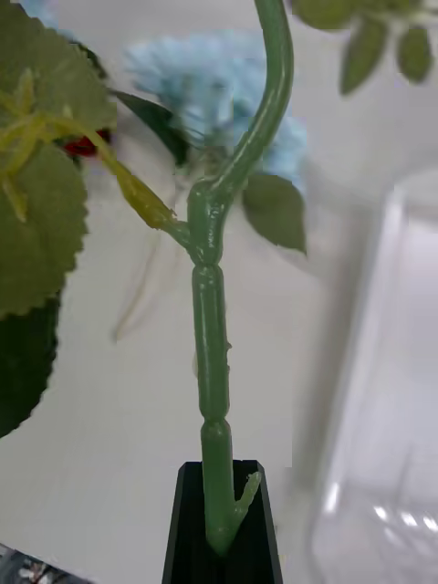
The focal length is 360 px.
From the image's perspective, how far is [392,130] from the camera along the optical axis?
317mm

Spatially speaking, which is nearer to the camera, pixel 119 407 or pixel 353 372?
pixel 353 372

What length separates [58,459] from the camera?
1.311ft

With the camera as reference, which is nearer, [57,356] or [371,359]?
[371,359]

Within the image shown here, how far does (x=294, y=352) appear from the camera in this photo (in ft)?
1.128

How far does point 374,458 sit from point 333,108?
12.77 inches

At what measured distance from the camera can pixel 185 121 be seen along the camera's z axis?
34.2 centimetres

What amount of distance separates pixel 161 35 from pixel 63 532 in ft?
1.787

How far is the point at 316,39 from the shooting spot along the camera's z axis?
1.064ft

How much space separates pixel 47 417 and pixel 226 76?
0.403 meters

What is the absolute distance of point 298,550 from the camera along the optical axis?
0.353m

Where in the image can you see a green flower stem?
(213, 347)

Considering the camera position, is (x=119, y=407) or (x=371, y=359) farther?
(x=119, y=407)

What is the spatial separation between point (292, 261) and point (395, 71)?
18.8 centimetres

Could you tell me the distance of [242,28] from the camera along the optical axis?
0.336m

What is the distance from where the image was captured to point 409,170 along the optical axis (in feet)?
1.035

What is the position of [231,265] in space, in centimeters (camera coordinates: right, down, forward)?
(1.7, -2.7, 35.1)

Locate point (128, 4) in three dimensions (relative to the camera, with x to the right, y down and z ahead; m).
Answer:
(-0.086, -0.290, 0.356)
